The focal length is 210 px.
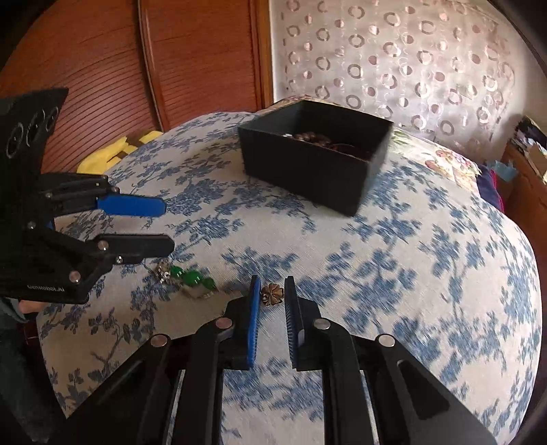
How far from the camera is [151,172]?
0.25m

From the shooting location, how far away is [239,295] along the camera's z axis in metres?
0.13

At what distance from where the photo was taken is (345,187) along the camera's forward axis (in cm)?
15.6

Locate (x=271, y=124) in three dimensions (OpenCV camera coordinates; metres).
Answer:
(-0.001, -0.120, 0.217)

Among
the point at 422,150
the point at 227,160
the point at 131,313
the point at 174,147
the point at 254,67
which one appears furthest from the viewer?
the point at 254,67

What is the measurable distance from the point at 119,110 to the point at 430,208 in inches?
39.03

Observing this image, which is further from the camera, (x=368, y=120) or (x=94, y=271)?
(x=368, y=120)

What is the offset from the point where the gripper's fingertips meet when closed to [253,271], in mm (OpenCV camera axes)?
(-14, -8, 17)

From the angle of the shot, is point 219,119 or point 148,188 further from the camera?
point 219,119

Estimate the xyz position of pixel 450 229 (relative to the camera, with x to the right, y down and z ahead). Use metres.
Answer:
(0.180, -0.001, 0.156)

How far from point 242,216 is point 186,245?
55 millimetres

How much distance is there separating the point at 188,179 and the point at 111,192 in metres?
0.11

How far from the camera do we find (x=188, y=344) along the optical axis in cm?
7.1

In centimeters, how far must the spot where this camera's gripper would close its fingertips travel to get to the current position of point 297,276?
2.1

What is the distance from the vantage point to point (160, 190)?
221 mm

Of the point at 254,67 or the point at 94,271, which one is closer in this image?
the point at 94,271

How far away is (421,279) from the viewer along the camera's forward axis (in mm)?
129

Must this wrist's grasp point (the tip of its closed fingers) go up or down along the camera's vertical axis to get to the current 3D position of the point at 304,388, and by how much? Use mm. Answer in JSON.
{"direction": "down", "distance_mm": 51}

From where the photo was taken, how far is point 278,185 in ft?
0.67

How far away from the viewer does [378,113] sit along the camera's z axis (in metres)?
1.57

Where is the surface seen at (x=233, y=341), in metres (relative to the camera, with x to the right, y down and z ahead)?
(-0.015, 0.042, 0.072)

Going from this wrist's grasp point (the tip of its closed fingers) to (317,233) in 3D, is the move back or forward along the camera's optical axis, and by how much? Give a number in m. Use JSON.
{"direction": "forward", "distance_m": 0.035}

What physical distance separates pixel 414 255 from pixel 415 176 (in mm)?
128

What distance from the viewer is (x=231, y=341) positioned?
72 mm

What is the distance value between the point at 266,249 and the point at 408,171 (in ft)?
0.68

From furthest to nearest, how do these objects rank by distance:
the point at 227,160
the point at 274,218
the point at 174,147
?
the point at 174,147
the point at 227,160
the point at 274,218

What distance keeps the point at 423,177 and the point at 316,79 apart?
6.766 ft
